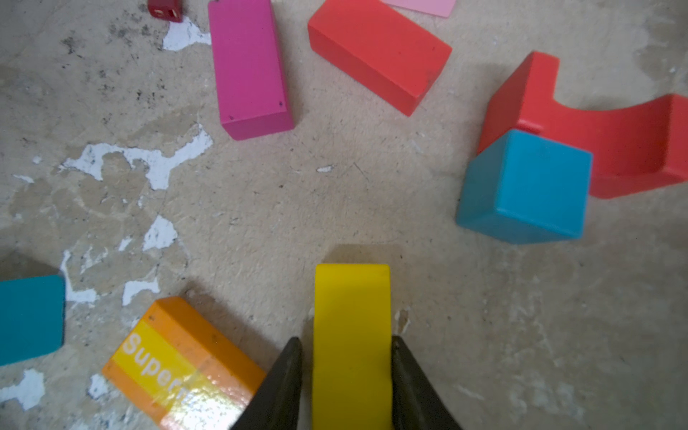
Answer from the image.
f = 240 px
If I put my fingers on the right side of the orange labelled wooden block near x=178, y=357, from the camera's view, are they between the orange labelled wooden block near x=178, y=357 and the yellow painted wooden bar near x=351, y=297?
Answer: Yes
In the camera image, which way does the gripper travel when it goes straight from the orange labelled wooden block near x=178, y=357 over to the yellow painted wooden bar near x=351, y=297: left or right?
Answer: Right
